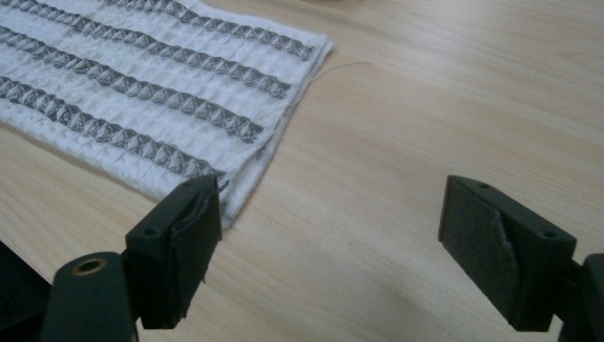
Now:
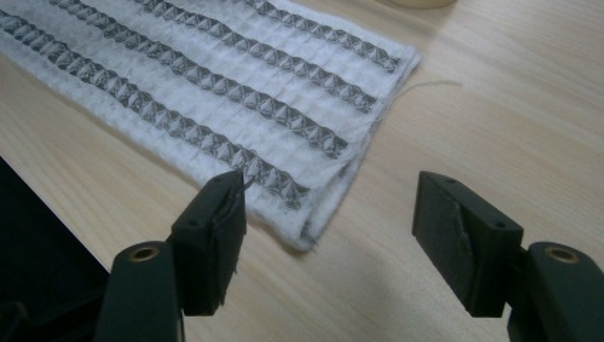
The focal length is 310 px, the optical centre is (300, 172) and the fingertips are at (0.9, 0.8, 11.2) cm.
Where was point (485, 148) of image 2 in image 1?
[395, 118]
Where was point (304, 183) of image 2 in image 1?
[220, 168]
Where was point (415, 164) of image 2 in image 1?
[329, 139]
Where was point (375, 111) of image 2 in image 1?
[289, 96]
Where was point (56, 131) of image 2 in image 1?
out of view
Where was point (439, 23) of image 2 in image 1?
[353, 11]
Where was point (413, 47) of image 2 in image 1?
[325, 35]
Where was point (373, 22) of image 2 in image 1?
[291, 17]
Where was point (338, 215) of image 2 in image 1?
[256, 194]
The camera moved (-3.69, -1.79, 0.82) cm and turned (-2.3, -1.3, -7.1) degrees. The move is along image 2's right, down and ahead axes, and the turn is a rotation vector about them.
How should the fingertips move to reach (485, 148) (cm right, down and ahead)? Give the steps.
In image 1: (395, 118)
Lens distortion: small
Corrected for the turn = (395, 118) rotated by (2.3, 1.3, 7.1) degrees = (410, 117)
Disparity in x = 410 - 485 = -75 px
Pixels from centre = 410 - 300 = 110 px
Depth = (focal length * move right - pixels from centre * move ahead) / disparity = (310 * (-3.69) - 110 * 0.82) / (-75) = (-1143.9 - 90.2) / (-75) = -1234.1 / (-75) = 16.5 cm
Right of the camera = (x - centre x) * depth / focal length = (485 - 300) * 16.5 / 310 = 9.8 cm
Down from the camera = (y - centre y) * depth / focal length = (148 - 172) * 16.5 / 310 = -1.3 cm
Offset = (right, down, depth) - fingertips = (9.8, -1.3, 16.5) - (0.9, 0.8, 11.2) = (8.9, -2.1, 5.3) cm
Between the fingers? no
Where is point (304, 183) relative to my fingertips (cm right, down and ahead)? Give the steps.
In image 1: (220, 168)
Lens distortion: small
Corrected for the turn = (220, 168) rotated by (2.3, 1.3, 7.1) degrees = (229, 146)
Disparity in x = 229 - 304 = -75 px
Pixels from centre = 229 - 300 = -71 px
Depth = (focal length * move right - pixels from centre * move ahead) / disparity = (310 * (-3.69) - (-71) * 0.82) / (-75) = (-1143.9 - (-58.22)) / (-75) = -1085.68 / (-75) = 14.5 cm
Right of the camera = (x - centre x) * depth / focal length = (304 - 300) * 14.5 / 310 = 0.2 cm
Down from the camera = (y - centre y) * depth / focal length = (183 - 172) * 14.5 / 310 = 0.5 cm
Offset = (right, down, depth) - fingertips = (0.2, 0.5, 14.5) - (0.9, 0.8, 11.2) = (-0.7, -0.3, 3.3) cm
Between the fingers? no
